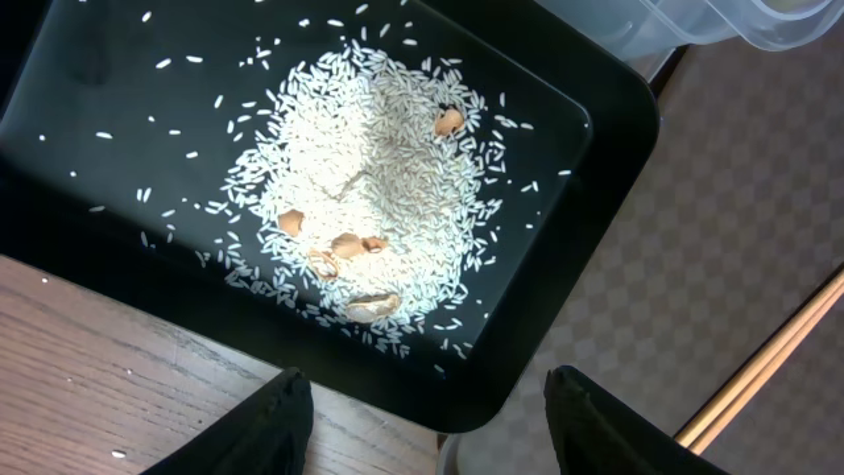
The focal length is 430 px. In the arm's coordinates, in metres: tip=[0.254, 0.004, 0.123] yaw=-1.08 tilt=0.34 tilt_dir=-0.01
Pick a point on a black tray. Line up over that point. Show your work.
Black tray: pixel (92, 87)
Where the gripper would land: (382, 264)
Error right in the image ≈ -0.128 m
Error up in the image ≈ 0.082 m
Image right, in the arm's axes = (cos(yaw), sin(yaw)) = (cos(-1.08), sin(-1.08)) = (0.471, -0.882)
Image up, in the arm's axes = (-sin(yaw), cos(yaw)) = (0.882, 0.471)
Move = error right × image right + error up × image up = -0.128 × (0.471, -0.882) + 0.082 × (0.882, 0.471) = (0.012, 0.152) m
Goal = tip + move = (0.254, 0.004) + (0.012, 0.152) = (0.266, 0.156) m
Length of the move = √(0.012² + 0.152²) = 0.152 m
Lined up before moving (within 0.02 m)? 0.152 ≥ 0.02, so no
